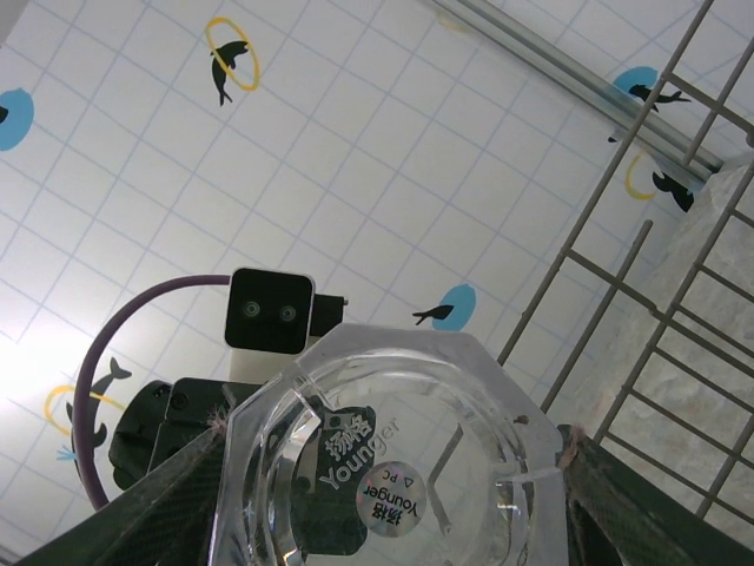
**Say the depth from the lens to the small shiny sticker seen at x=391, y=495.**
Estimated at 9cm.

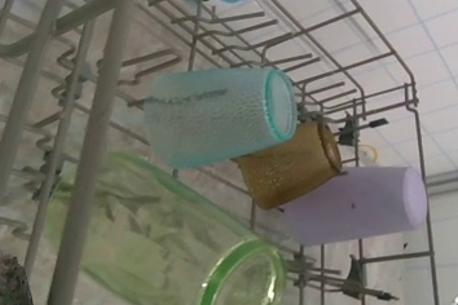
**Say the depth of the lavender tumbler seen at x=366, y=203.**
Estimated at 49cm.

